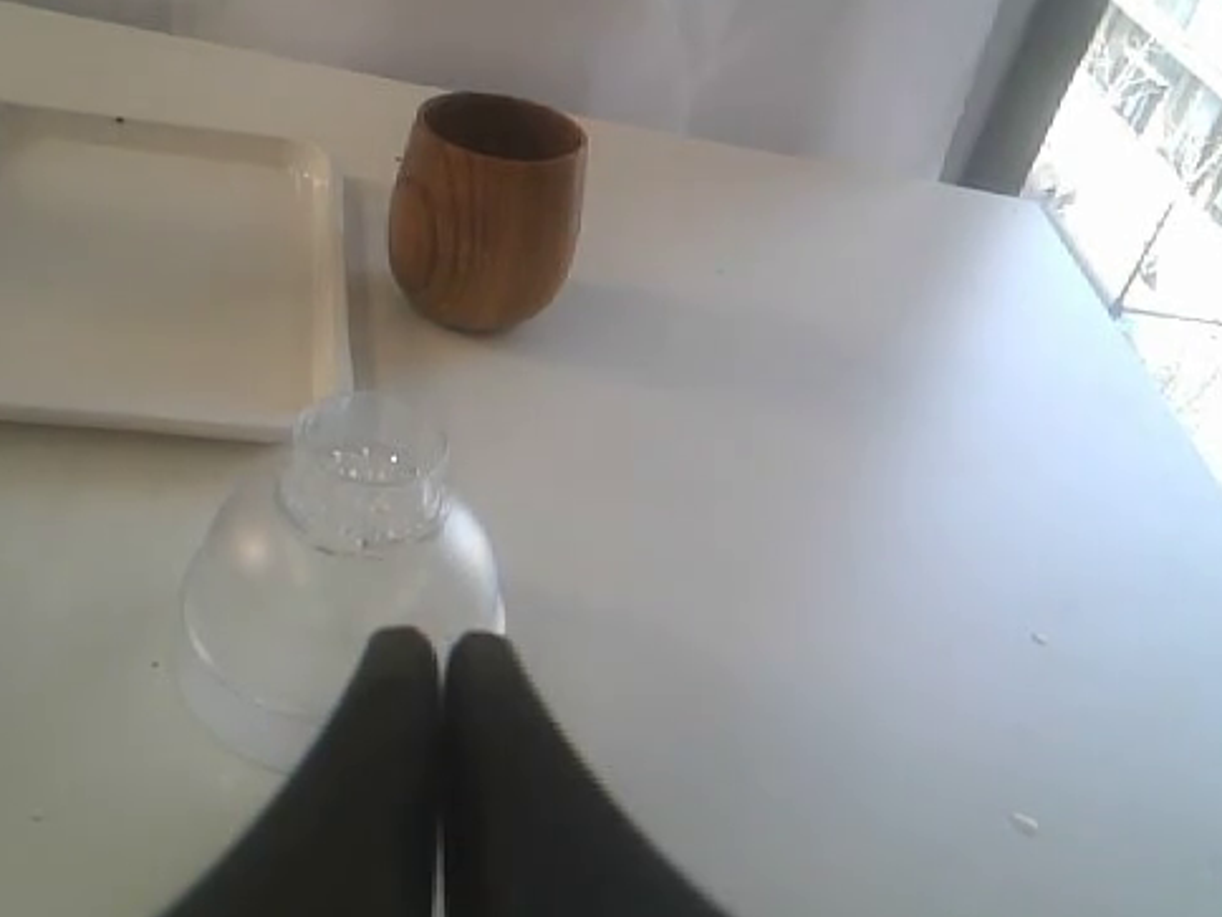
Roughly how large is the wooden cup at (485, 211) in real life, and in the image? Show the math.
Actual size: about 10.0 cm
Edge pixels: (461, 332), (508, 97)
Apparent size = sqrt((508 - 461)^2 + (332 - 97)^2) = 240 px
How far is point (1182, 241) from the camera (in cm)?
203.2
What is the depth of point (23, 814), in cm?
29.2
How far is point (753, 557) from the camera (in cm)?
41.1
